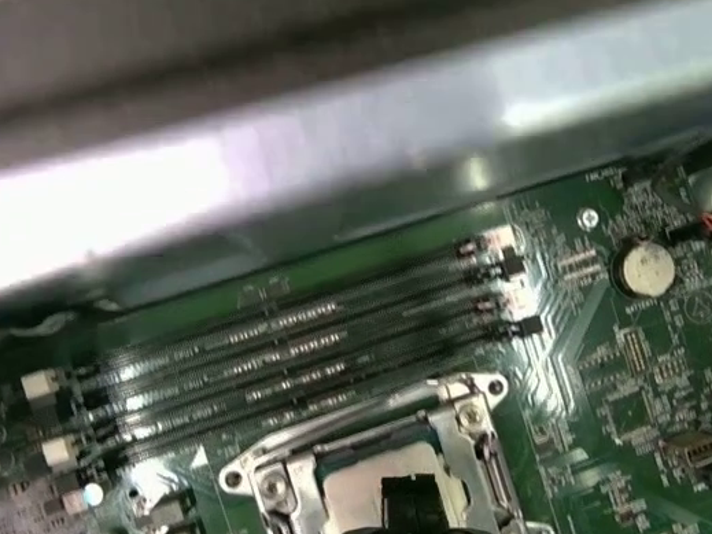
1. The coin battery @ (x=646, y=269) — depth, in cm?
That's 19.0 cm.
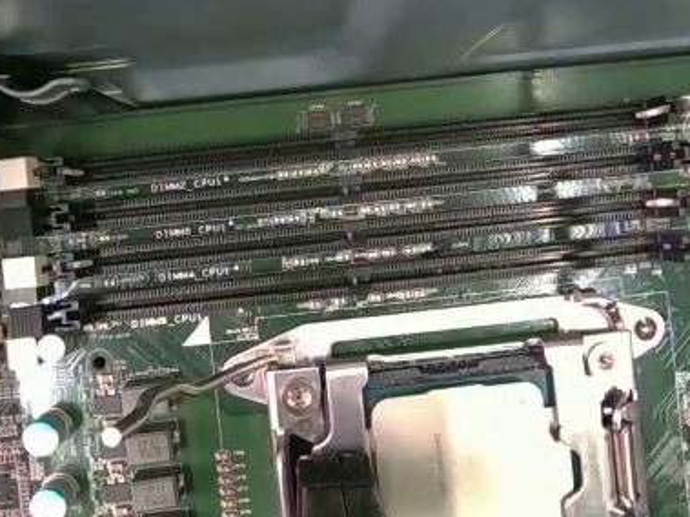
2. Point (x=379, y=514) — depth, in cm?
That's 13.4 cm.
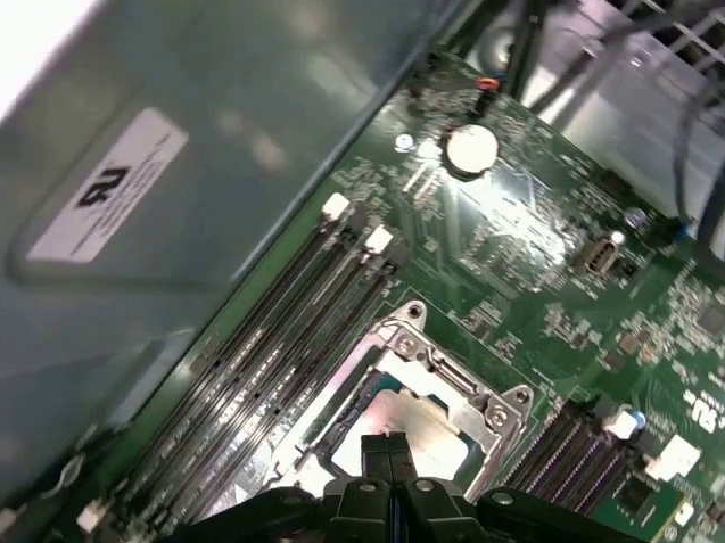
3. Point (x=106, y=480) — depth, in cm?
That's 17.9 cm.
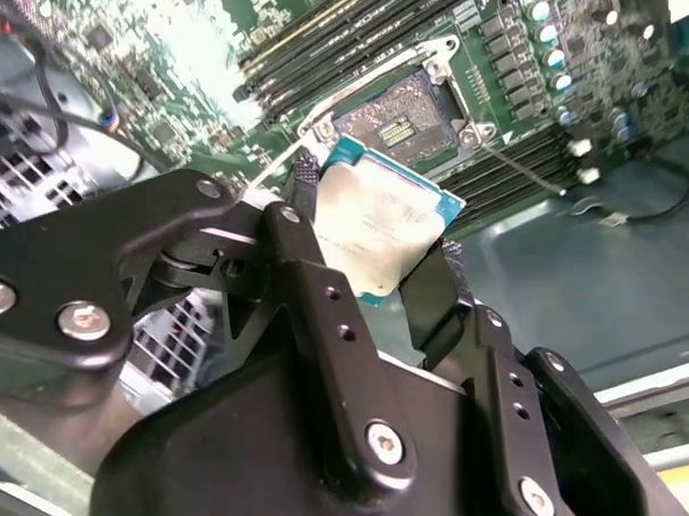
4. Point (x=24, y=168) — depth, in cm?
That's 27.4 cm.
